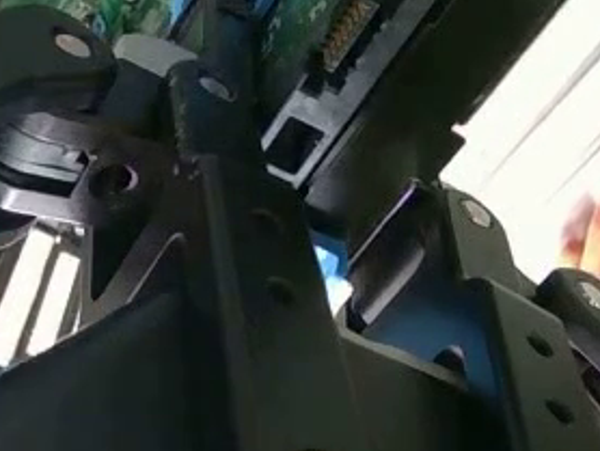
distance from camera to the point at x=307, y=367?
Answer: Approx. 0.076 m.
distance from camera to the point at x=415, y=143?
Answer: Approx. 0.135 m.
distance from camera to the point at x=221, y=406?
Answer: Approx. 0.070 m.
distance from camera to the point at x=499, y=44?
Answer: Approx. 0.126 m.
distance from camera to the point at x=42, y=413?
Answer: Approx. 0.067 m.
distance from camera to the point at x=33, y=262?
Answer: Approx. 0.496 m.
